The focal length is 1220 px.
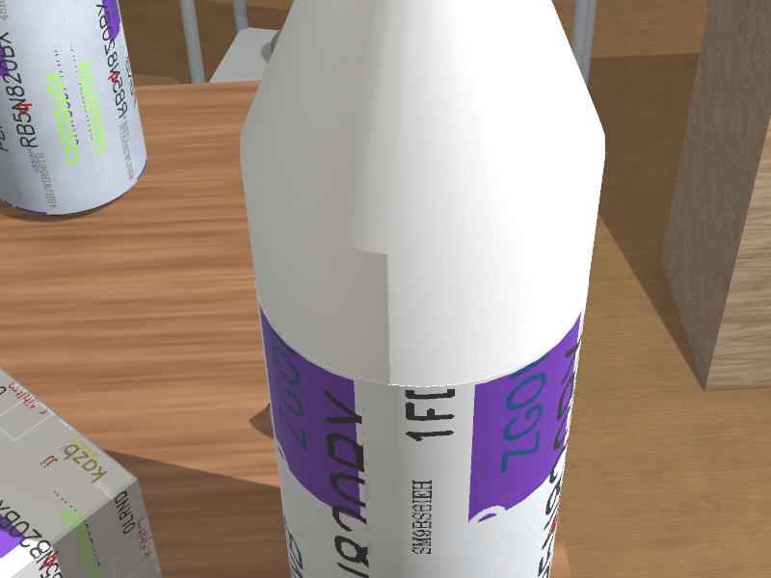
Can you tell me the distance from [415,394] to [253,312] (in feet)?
0.78

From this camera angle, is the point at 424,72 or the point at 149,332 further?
the point at 149,332

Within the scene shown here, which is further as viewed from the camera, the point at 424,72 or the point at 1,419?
the point at 1,419

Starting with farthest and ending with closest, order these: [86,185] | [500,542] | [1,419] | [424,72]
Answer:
[86,185] > [1,419] > [500,542] > [424,72]

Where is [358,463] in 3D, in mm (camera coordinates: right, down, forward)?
(-6, 39, 272)

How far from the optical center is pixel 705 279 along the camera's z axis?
1625mm

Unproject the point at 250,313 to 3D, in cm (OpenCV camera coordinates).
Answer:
(-5.4, 1.0, 48.3)

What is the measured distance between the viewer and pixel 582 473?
61.48 inches

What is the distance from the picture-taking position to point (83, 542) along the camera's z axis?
0.32m

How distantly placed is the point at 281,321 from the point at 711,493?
1.37 metres

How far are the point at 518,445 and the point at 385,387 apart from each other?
1.58 inches

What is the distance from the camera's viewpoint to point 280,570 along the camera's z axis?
1.296 feet

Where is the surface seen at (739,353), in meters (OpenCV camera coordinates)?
(0.469, 0.085, 1.610)

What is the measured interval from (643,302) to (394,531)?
1553 millimetres

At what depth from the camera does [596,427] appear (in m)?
1.62

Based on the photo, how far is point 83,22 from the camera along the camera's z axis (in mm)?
471

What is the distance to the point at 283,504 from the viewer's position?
32.2 centimetres

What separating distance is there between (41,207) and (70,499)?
0.22 meters

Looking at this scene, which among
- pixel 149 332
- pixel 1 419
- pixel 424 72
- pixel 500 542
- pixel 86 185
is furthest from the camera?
pixel 86 185

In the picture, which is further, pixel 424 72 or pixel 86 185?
pixel 86 185

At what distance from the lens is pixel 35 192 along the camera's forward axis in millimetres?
513

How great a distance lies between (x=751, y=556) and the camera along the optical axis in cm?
146.6

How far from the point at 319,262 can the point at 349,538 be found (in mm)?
89
